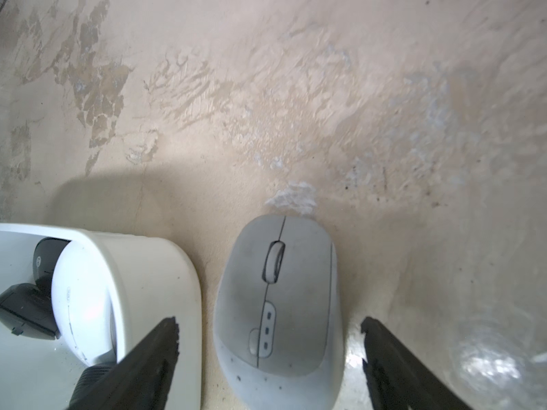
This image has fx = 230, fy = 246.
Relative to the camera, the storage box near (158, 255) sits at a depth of 14.4 cm.
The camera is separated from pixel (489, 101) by 10.2 cm.
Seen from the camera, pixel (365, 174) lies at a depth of 12.3 cm.
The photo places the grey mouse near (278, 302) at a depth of 10.6 cm.
